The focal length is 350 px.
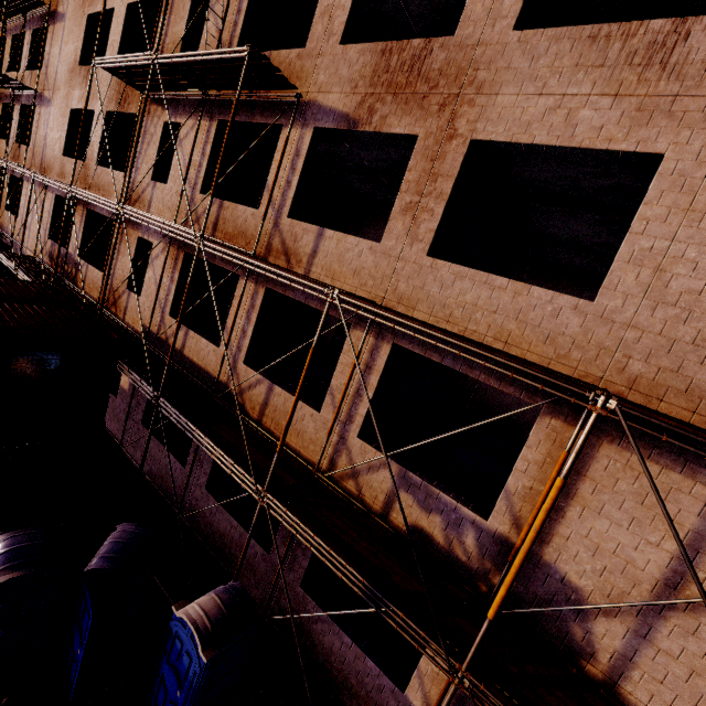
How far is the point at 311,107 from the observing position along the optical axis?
28.1 feet

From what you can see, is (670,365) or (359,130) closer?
(670,365)

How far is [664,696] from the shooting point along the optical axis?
482cm

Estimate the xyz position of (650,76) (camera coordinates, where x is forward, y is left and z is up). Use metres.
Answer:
(5.09, -4.29, 3.99)

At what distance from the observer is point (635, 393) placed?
16.7ft

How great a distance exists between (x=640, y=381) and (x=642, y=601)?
302cm

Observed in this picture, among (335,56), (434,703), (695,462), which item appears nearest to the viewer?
(695,462)

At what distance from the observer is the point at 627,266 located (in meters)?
5.18

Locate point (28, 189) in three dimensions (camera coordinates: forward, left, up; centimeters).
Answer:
(1955, 1799, 907)

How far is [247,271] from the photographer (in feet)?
30.3

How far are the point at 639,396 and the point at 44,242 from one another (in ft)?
80.1

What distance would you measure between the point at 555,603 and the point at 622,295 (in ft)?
16.0

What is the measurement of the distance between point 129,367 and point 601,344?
1085 cm

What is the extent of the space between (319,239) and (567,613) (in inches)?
329

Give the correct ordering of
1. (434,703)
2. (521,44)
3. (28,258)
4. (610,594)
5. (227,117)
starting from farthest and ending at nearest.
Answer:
(28,258), (227,117), (434,703), (521,44), (610,594)

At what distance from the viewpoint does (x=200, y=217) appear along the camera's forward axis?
35.6 feet

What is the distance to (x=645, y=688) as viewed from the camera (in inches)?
194

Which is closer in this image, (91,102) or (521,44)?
(521,44)

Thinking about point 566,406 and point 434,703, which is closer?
point 566,406

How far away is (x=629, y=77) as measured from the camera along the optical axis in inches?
206

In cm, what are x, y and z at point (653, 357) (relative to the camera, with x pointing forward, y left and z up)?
(498, -424, -7)

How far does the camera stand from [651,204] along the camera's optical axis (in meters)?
5.05

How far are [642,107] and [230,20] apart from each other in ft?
36.9
